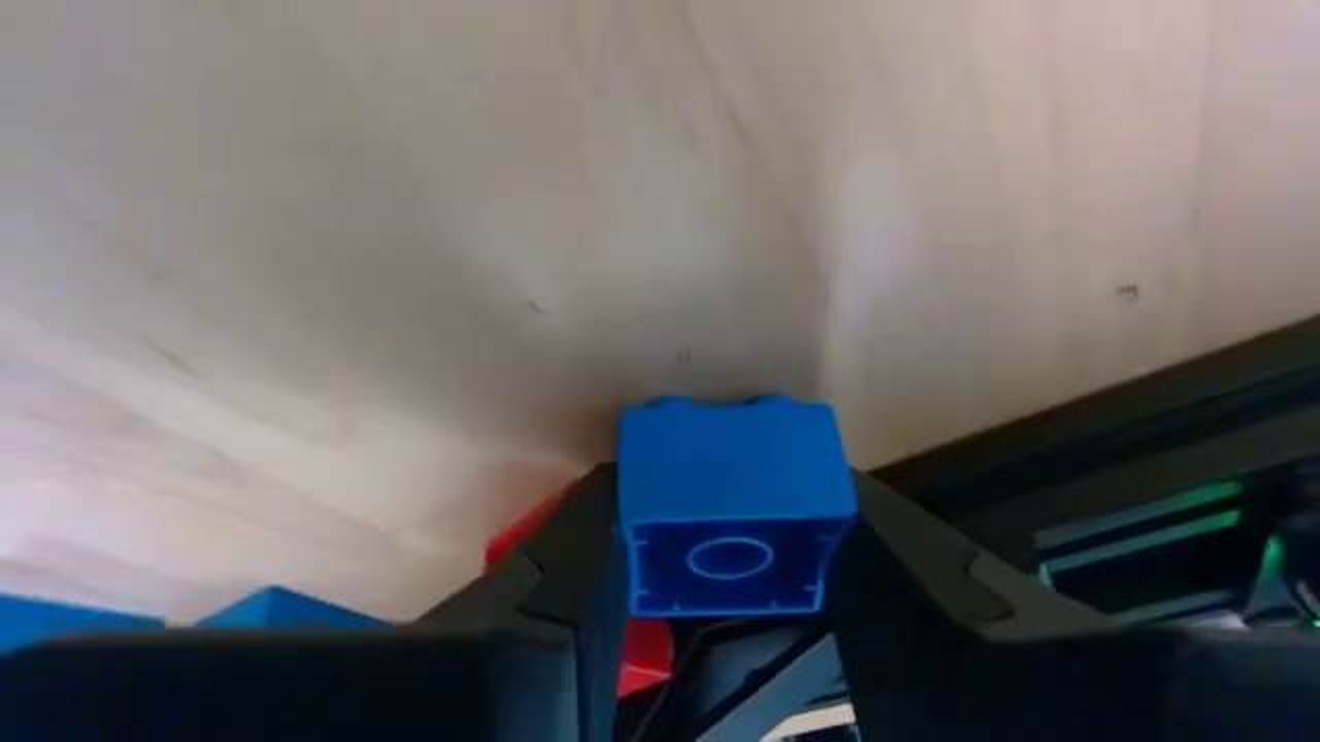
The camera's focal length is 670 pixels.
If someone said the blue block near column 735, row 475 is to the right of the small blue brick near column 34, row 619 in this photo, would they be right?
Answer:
yes
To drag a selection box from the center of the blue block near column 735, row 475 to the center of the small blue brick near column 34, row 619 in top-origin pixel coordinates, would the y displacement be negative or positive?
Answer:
positive
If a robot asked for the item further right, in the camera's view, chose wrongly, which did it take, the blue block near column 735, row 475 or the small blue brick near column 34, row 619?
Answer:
the small blue brick
